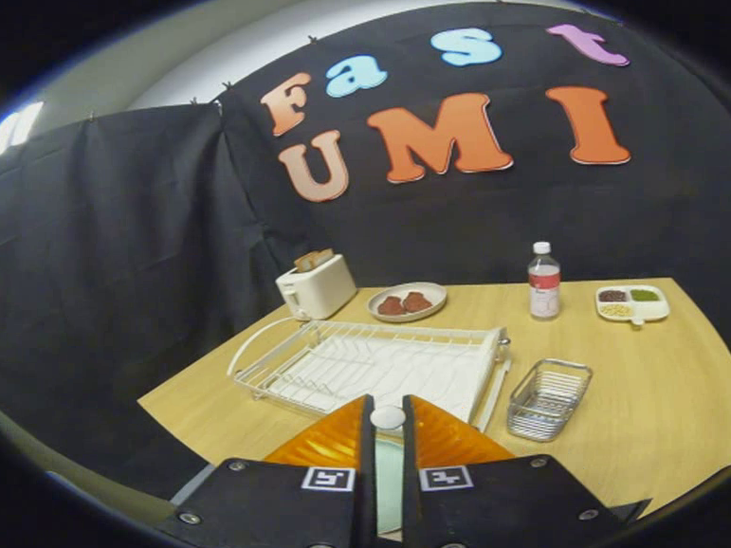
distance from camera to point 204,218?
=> 1125 mm
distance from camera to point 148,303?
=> 928 mm
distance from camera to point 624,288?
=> 508 mm
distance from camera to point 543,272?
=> 495 mm
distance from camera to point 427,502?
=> 53 mm
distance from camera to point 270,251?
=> 1260 mm
